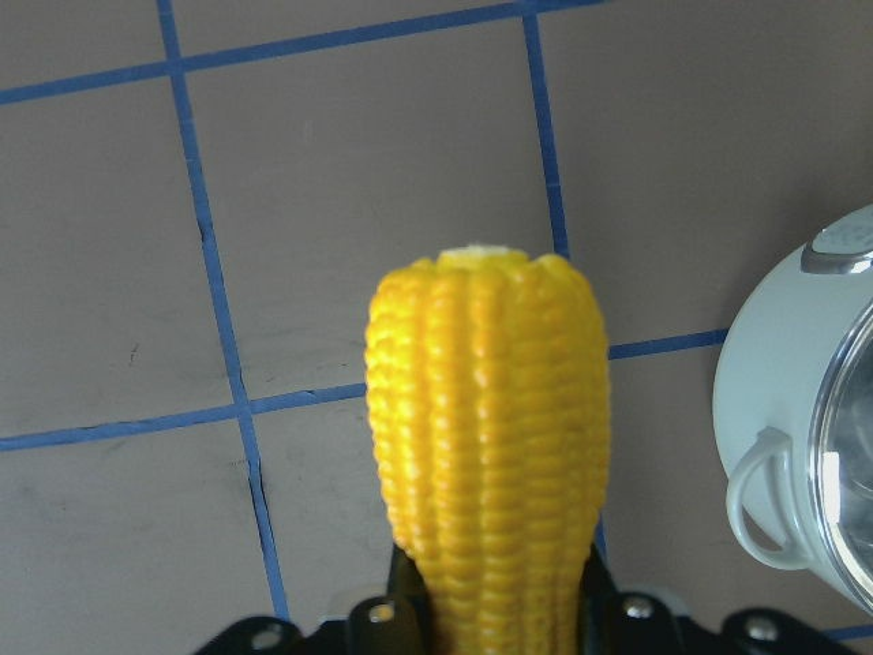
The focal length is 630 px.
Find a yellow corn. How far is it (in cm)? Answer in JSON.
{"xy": [486, 358], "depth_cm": 11.4}
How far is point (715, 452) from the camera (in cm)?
45.2
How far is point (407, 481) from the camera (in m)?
0.123
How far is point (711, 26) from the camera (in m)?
0.417
